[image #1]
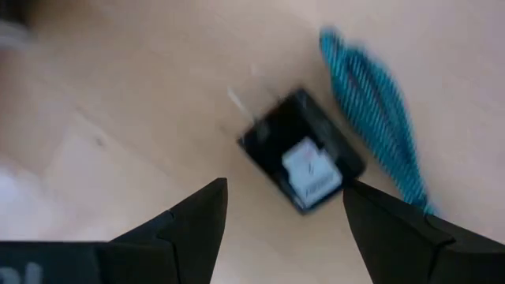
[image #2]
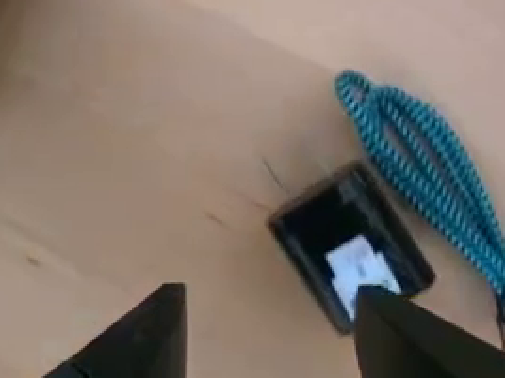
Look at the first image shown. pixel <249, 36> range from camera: 4.2in
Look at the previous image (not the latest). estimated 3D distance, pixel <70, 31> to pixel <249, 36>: 3.2in
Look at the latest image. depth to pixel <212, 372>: 7.8in
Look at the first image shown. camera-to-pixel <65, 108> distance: 4.8in
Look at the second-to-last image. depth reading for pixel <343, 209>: 4.7in
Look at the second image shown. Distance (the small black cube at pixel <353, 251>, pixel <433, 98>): 2.1in
